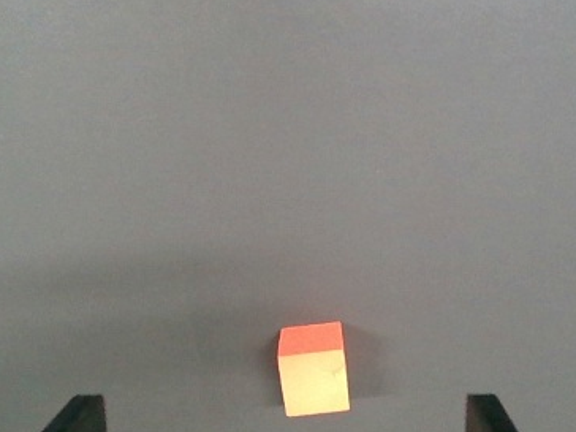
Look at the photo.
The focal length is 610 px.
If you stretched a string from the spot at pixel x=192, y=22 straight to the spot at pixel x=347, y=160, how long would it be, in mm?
Roughly 188 mm.

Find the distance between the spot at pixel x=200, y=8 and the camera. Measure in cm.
Roughly 54.4 cm.

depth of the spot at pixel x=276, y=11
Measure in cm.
Roughly 54.1 cm.

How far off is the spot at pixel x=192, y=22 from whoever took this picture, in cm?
Roughly 54.7 cm.

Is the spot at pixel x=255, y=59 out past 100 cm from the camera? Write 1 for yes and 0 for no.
0

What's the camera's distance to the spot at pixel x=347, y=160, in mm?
Roughly 572 mm.

